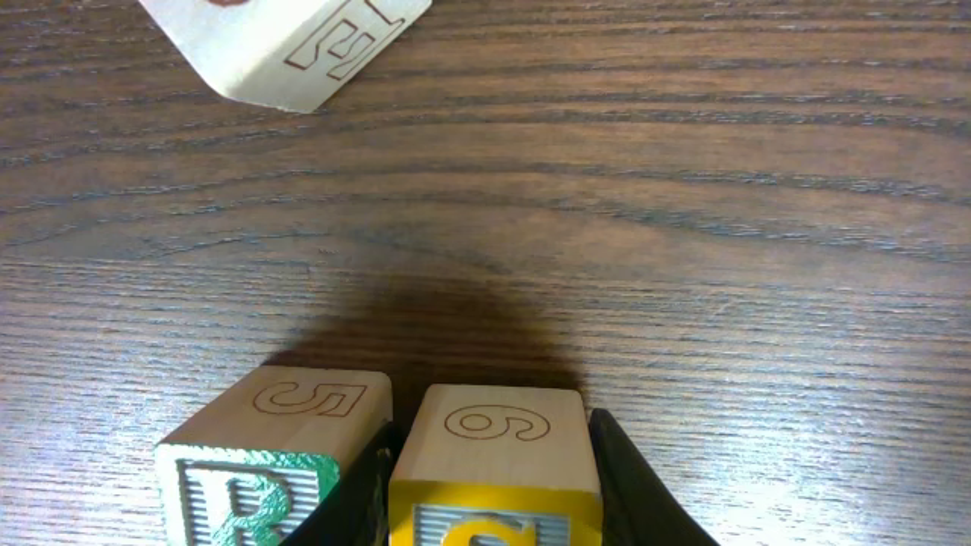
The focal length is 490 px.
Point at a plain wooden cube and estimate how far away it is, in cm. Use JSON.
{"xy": [493, 478], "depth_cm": 7.3}
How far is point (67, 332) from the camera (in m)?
0.108
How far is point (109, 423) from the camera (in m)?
0.112
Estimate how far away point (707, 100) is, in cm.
8.7
